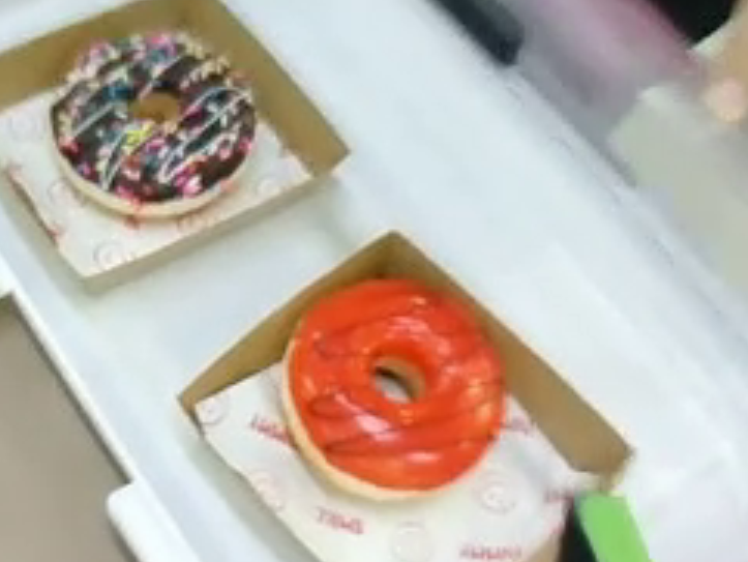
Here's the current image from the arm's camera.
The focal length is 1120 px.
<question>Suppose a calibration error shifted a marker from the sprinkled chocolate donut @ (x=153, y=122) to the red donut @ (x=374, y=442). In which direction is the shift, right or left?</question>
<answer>right</answer>
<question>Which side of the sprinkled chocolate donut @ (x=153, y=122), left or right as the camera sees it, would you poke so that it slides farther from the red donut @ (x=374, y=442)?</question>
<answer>right</answer>
